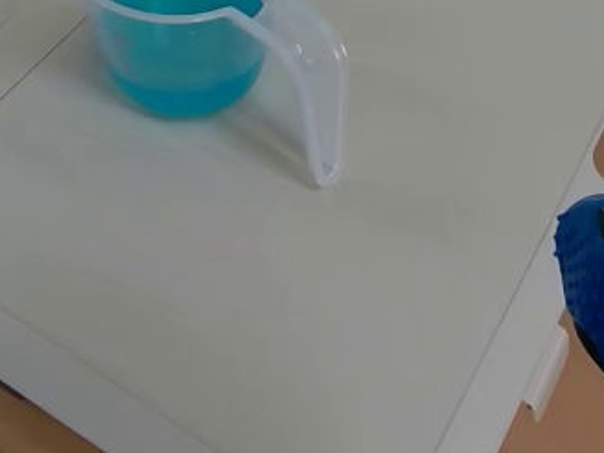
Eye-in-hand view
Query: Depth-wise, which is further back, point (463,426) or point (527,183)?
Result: point (527,183)
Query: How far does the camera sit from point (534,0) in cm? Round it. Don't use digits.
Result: thirty-nine centimetres
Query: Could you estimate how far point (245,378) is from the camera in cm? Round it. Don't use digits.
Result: twenty-nine centimetres
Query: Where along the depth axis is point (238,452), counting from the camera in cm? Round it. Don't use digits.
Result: twenty-eight centimetres
